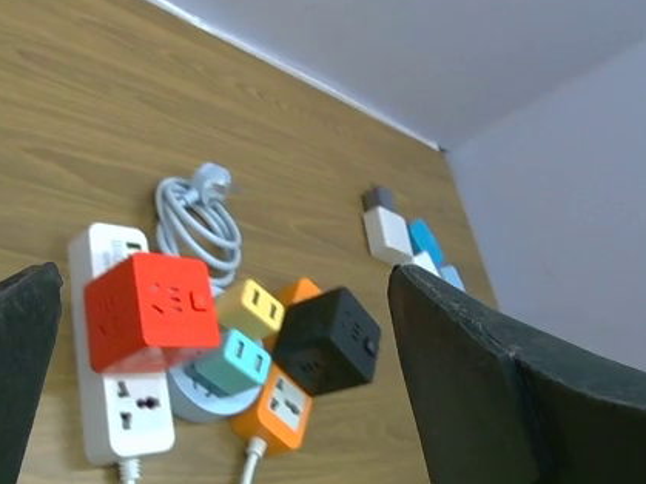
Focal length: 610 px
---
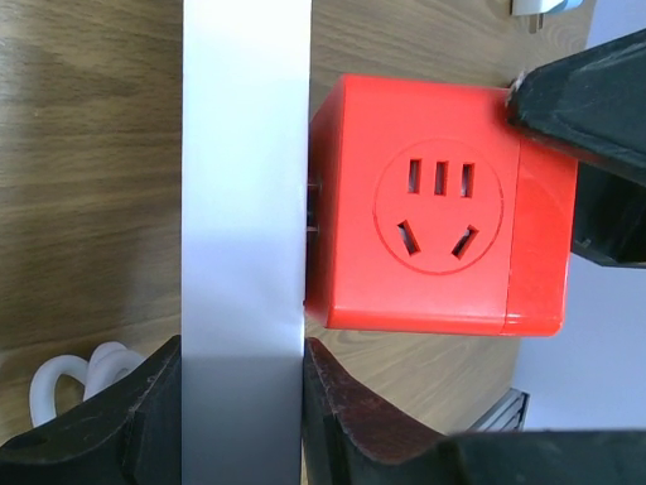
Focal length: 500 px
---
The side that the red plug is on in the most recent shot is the right.
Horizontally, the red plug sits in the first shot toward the left.
